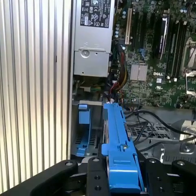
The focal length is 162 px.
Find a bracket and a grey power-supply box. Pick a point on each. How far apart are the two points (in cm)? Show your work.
Bracket: at (118, 155), depth ≈ 11.3 cm
Grey power-supply box: at (92, 36), depth ≈ 29.5 cm
Offset in the image plane ≈ 15.7 cm
Depth offset = 29.5 − 11.3 = 18.2 cm
Straight-line distance = √(offset in the image plane² + depth offset²) = √(15.7² + 18.2²) = 24.0 cm
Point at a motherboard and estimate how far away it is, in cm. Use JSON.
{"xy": [169, 61], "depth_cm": 44.5}
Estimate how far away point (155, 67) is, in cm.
45.1
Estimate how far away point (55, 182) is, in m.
0.094
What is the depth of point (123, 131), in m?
0.158
